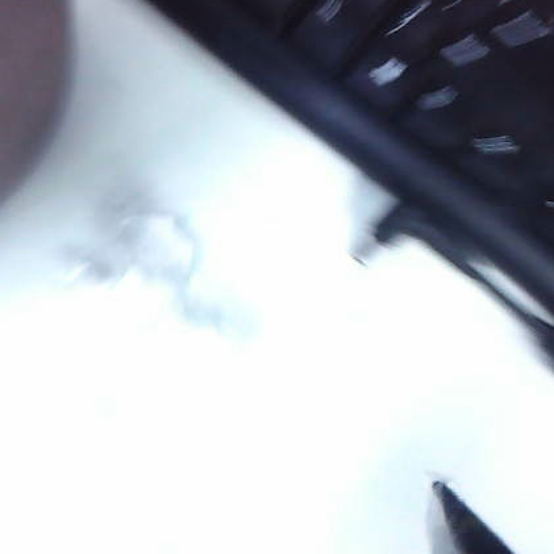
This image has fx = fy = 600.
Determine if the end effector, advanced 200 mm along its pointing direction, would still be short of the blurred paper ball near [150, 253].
no
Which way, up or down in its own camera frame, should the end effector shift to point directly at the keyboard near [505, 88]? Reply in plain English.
For pointing at the keyboard near [505, 88], the required shift in the wrist image is up.
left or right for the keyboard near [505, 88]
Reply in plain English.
From the hand's current position, the keyboard near [505, 88] is to the right.
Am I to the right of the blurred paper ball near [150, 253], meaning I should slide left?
yes
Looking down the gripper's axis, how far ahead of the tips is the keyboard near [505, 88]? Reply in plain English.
Moving straight along its axis, the tool tip reaches the level of the keyboard near [505, 88] after 140 mm.
